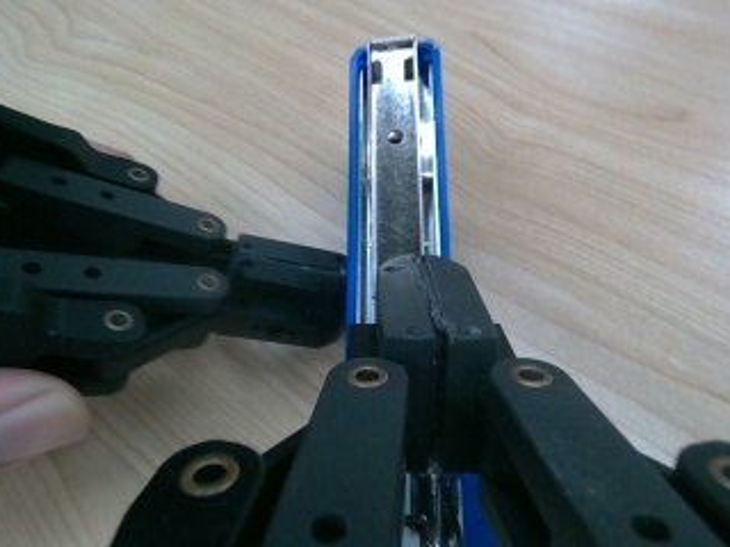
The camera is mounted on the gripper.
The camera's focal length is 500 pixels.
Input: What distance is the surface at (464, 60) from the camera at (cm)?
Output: around 21.7 cm
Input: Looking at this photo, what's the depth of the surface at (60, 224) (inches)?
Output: around 4.5 in
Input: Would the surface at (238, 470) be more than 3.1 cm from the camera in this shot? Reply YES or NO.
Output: YES
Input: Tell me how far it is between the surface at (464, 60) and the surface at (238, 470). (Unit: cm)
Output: around 20.7 cm
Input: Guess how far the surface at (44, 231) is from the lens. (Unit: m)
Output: around 0.114 m
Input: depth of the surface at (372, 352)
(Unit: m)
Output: around 0.082 m
